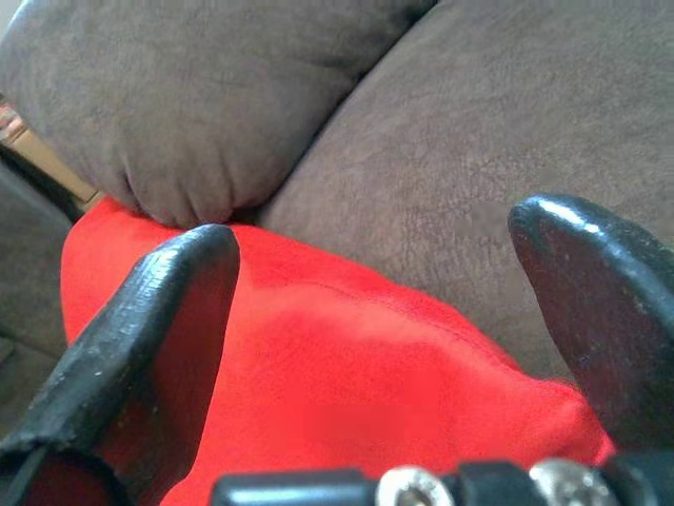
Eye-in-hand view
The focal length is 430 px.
Which one's nearer, the point at (498, 298) or the point at (459, 359)? point at (459, 359)
If I'm looking through this camera, how far away is the point at (333, 105) in inches? Digits only. 11.5
From where the camera stands, is the point at (47, 192) or the point at (263, 283) closer? point at (263, 283)
What's the z-distance of the point at (342, 356) from the camera in inches? Digits only. 5.2
What's the as-the-crow-flies distance from the point at (342, 356) to the point at (333, 105) in inches? Digits only. 8.2
How far does the point at (554, 150) lie from the point of view of this shot in inches? Digits only. 6.8
